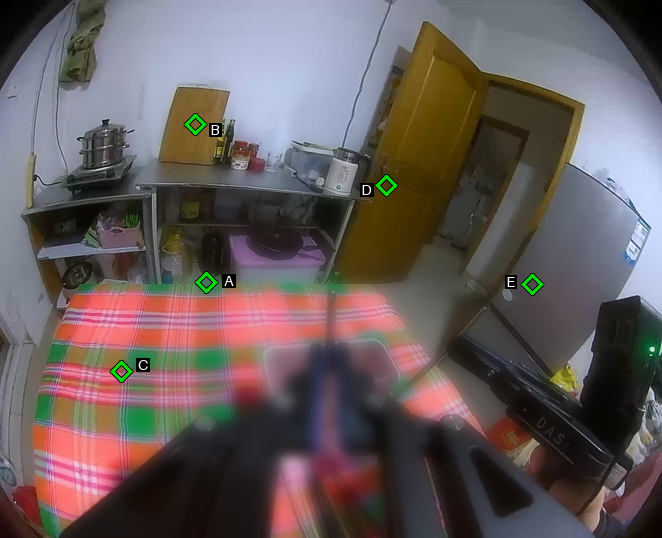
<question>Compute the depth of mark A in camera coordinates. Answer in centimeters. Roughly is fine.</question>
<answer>148</answer>
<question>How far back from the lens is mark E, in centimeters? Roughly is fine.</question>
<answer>82</answer>
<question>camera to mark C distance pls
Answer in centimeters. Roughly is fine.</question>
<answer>27</answer>
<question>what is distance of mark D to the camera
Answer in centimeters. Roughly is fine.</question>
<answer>145</answer>
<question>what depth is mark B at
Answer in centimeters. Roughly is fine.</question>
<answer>102</answer>
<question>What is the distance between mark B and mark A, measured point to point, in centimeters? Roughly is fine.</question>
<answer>95</answer>
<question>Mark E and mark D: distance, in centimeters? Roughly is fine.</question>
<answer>101</answer>
